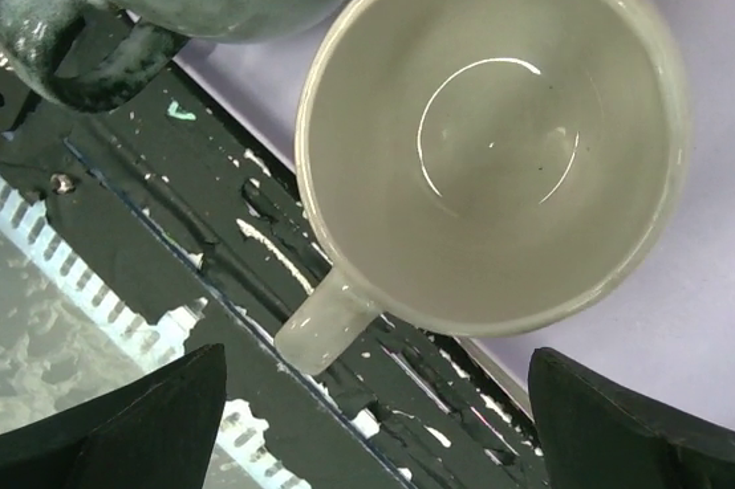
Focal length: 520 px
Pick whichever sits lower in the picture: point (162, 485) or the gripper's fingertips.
Point (162, 485).
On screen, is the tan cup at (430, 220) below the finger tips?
No.
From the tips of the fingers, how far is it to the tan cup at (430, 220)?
4.3 cm.
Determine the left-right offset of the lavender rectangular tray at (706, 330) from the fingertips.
Right 12.0 cm.
